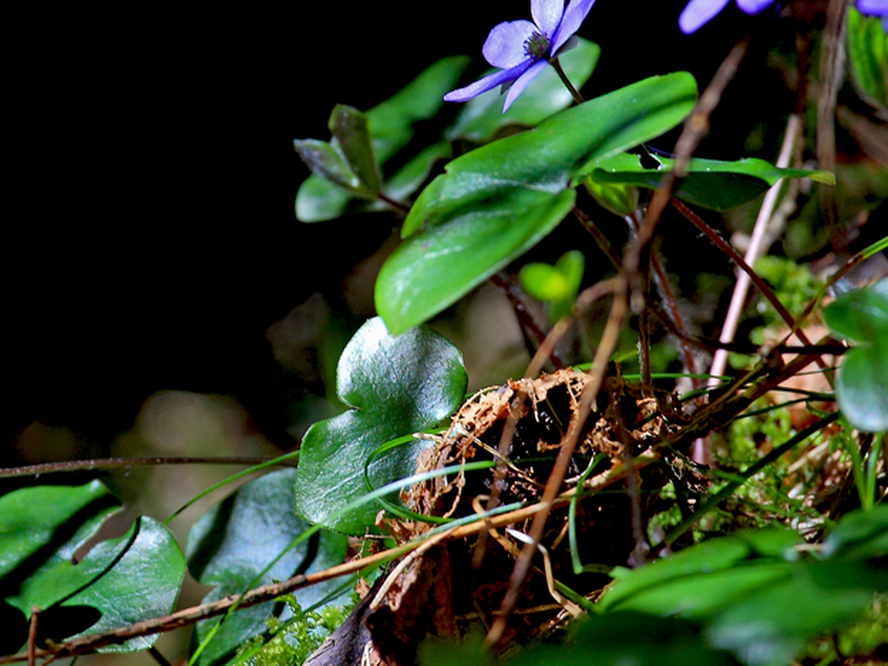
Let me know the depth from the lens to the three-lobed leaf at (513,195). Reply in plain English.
Depth: 0.105 m.
